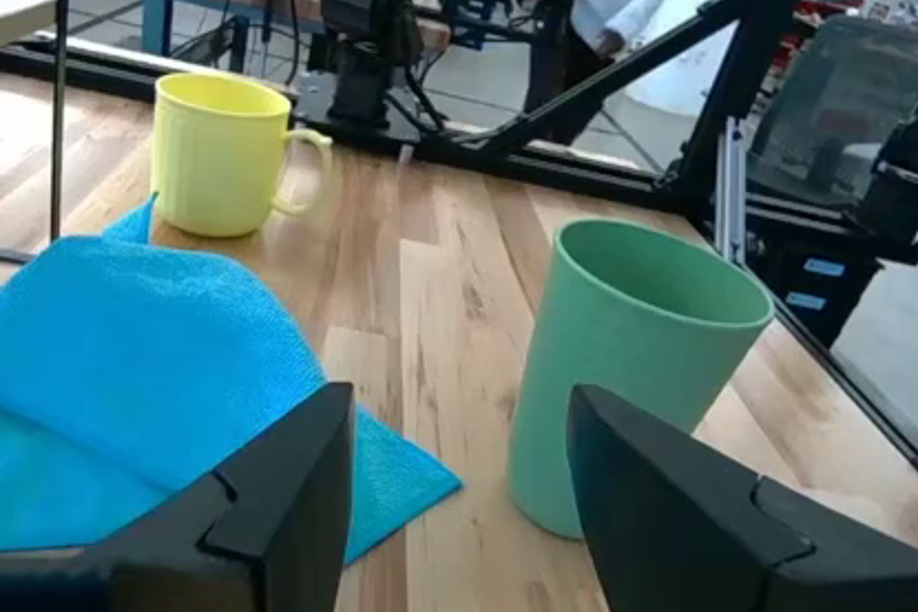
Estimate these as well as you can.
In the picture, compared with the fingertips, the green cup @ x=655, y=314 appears higher.
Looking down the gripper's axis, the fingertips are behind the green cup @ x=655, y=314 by 0.127 m.
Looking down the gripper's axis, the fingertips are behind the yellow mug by 0.348 m.
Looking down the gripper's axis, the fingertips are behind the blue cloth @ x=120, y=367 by 0.168 m.
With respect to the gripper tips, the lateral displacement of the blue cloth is 0.128 m to the left.
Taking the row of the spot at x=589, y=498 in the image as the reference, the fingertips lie above it.
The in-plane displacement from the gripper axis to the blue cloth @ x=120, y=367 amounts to 0.128 m to the left and 0.072 m down.
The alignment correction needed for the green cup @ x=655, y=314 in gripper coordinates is 0.073 m to the right and 0.033 m down.
